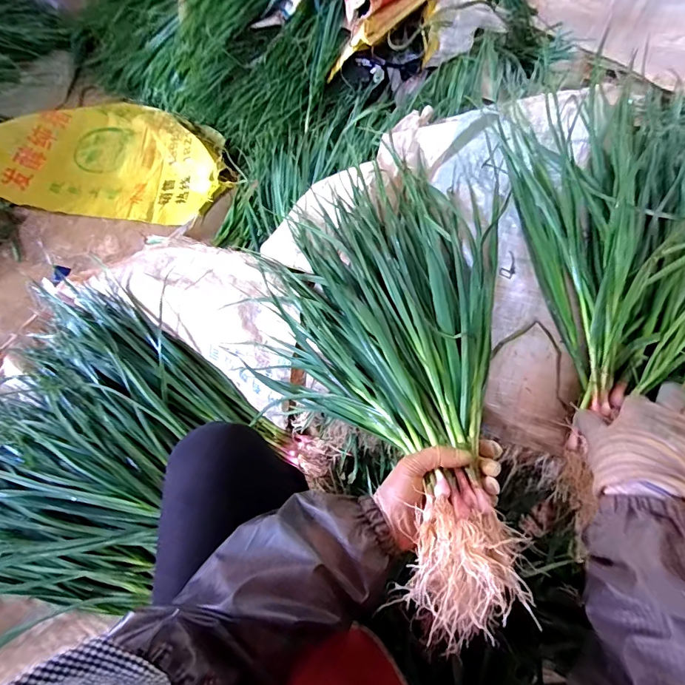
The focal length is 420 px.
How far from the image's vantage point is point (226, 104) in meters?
1.137

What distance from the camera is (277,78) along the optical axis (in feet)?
3.383

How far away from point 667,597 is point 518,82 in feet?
3.563

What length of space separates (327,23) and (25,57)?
0.970m

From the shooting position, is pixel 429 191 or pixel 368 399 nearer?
pixel 368 399

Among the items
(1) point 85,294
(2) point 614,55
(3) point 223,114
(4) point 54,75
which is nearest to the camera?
(1) point 85,294

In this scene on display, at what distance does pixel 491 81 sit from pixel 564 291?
71.5 cm

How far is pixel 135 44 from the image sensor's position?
1292mm

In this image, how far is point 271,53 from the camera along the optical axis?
1020 millimetres

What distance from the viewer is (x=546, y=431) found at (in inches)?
19.74

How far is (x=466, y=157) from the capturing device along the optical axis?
65.3cm

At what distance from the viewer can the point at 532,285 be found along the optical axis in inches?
21.71

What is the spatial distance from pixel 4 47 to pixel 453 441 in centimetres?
166.1

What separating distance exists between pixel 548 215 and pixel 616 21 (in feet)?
5.531

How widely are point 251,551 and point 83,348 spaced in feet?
2.099

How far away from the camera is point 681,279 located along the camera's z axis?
506mm

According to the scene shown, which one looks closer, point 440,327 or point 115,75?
point 440,327

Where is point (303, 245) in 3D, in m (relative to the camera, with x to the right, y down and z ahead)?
(-0.061, -0.152, 0.662)

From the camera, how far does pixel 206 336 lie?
2.581 feet

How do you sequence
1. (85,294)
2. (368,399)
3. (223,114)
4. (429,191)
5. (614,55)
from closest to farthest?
(368,399)
(429,191)
(85,294)
(223,114)
(614,55)

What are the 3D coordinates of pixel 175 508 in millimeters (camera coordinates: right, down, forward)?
(-169, 168, 426)

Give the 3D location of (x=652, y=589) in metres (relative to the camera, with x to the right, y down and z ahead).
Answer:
(0.211, 0.169, 0.287)

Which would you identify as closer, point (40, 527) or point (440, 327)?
point (440, 327)
